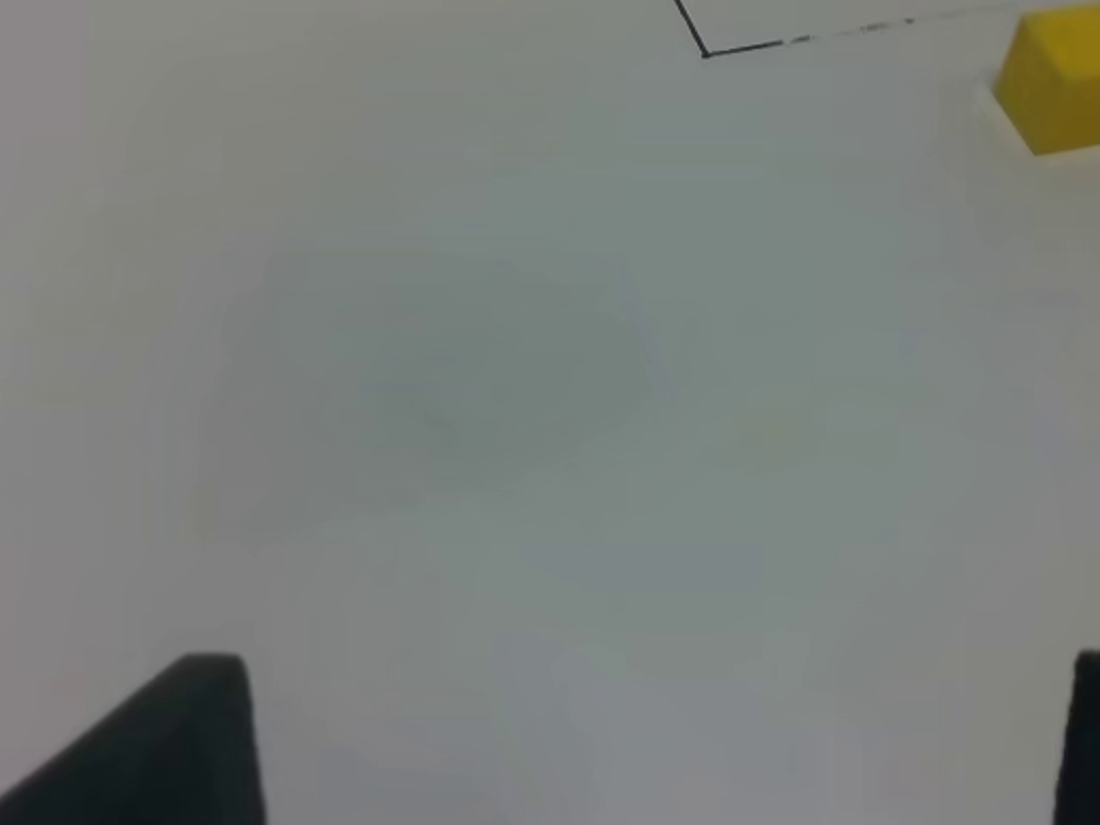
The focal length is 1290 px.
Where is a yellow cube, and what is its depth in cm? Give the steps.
Location: (1077, 75)
Endpoints: (1064, 10), (1087, 146)
Span in pixels = √((1087 − 1064)² + (146 − 10)²) = 138 px
Real span ≈ 5.4 cm
Distance from the camera = focal length × real span ÷ span in pixels = 1290 × 5.4 ÷ 138 = 50.5 cm
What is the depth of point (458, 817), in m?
0.352
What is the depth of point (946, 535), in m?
0.410
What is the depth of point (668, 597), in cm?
39.4
